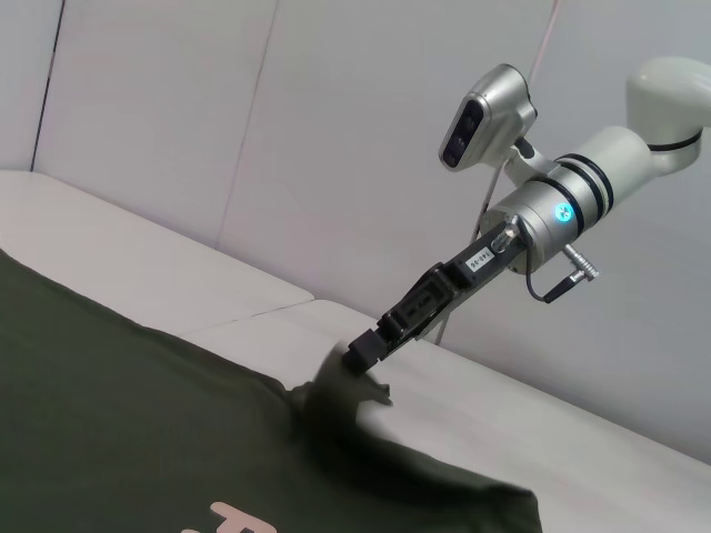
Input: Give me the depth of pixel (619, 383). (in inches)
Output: 32.3
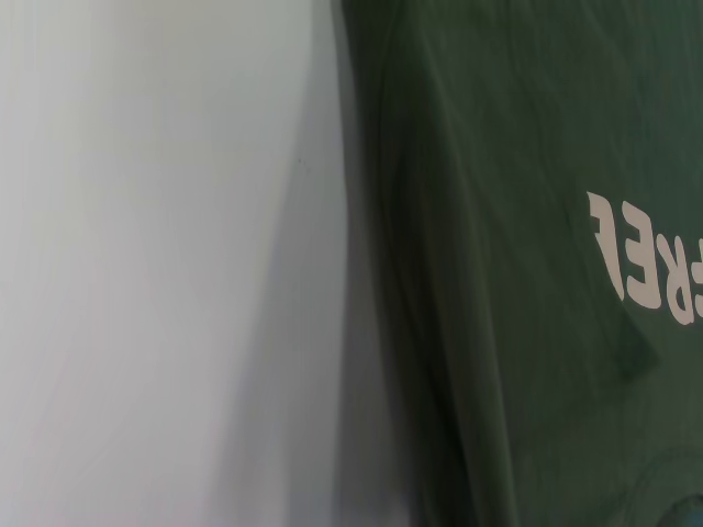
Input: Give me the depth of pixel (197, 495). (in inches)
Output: 6.4
